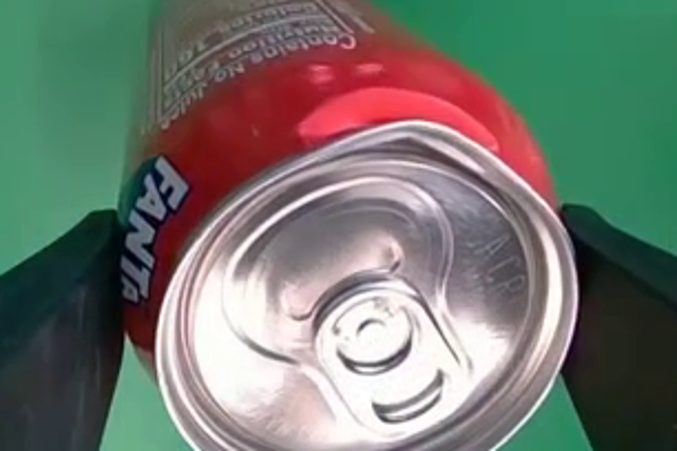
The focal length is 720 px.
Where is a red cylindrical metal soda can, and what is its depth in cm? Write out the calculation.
Location: (350, 284)
Edge pixels: (122, 197), (574, 282)
Span in the image = √((574 - 122)² + (282 - 197)²) = 460 px
True span ≈ 6.2 cm
Distance = focal length · true span / span in the image = 720 · 6.2 / 460 = 9.7 cm
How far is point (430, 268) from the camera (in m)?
0.099
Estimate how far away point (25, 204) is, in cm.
22.1
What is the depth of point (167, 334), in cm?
9.1
